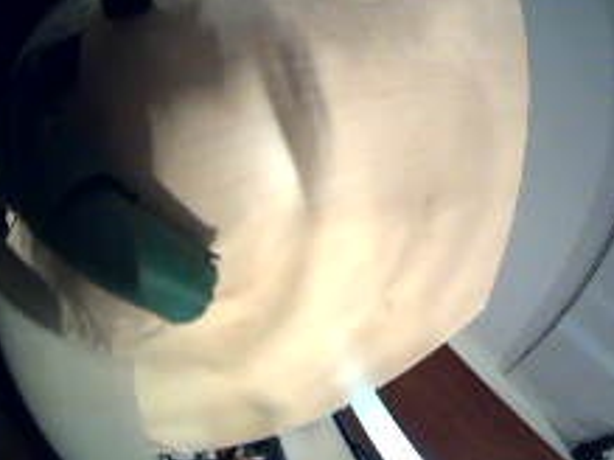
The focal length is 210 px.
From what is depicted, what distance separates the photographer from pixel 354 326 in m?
0.137

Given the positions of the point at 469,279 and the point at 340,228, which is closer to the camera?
the point at 340,228

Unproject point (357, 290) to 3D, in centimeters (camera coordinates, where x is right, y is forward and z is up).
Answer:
(2.9, 11.9, -3.6)

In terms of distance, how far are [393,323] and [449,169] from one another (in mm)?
126

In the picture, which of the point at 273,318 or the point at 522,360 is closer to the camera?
the point at 273,318

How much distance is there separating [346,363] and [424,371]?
129.5 cm

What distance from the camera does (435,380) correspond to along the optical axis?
3.013 ft

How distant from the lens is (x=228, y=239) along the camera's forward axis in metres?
0.085

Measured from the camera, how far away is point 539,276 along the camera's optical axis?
466 mm

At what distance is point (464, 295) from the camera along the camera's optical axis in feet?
0.589

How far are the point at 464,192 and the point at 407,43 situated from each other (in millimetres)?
96

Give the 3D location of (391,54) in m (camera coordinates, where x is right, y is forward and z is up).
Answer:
(0.030, 0.064, 0.072)

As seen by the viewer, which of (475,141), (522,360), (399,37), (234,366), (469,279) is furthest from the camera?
(522,360)

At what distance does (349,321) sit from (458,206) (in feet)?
0.350

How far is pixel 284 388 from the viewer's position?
0.499 ft

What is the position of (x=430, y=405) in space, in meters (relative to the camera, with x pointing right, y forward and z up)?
(0.624, 0.835, -1.020)

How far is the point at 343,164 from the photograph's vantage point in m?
0.083

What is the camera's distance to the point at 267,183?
0.260 ft

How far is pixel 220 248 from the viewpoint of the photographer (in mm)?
86

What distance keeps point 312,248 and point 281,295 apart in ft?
0.099

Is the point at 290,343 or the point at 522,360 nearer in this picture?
the point at 290,343

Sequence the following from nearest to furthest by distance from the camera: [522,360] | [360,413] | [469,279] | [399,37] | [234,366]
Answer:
[399,37] < [234,366] < [469,279] < [522,360] < [360,413]

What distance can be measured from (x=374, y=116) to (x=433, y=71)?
0.040 meters
